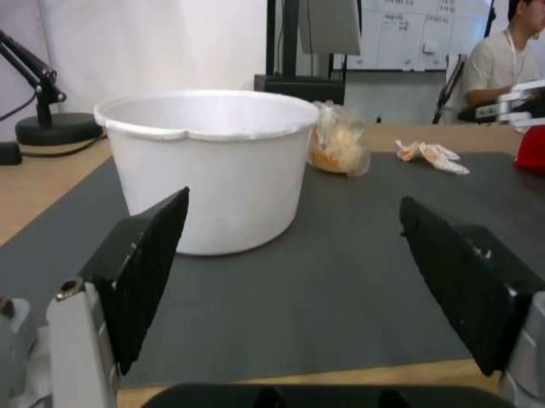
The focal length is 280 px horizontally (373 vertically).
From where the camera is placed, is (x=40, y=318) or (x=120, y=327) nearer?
(x=120, y=327)

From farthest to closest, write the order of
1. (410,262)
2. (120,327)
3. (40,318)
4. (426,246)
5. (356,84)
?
(356,84)
(410,262)
(40,318)
(426,246)
(120,327)

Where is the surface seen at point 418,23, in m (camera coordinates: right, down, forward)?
(1.412, -1.321, 2.631)

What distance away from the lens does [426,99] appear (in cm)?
296.4

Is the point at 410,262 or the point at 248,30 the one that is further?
the point at 248,30

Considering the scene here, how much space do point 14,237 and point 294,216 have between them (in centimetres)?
27.2

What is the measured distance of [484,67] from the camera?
1772mm

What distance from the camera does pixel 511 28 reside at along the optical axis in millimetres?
1813

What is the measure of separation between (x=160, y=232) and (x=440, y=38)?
10.962 feet

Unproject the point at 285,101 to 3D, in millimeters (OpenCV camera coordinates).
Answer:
(17, -99, 348)

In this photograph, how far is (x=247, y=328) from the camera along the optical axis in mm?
187

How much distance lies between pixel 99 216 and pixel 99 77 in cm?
55.9

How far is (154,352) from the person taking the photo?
0.168 meters

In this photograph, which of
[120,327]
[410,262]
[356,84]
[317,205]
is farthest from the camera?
[356,84]

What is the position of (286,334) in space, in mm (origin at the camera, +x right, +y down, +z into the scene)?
(10, 65, 184)

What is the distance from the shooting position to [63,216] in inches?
11.39

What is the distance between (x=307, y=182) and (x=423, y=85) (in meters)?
3.112

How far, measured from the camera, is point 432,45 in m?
2.703

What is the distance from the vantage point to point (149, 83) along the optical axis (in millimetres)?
725

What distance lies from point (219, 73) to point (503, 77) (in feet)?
6.458

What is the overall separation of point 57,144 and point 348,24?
156.1cm

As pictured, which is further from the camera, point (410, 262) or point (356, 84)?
point (356, 84)

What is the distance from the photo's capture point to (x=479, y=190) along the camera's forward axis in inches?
16.10
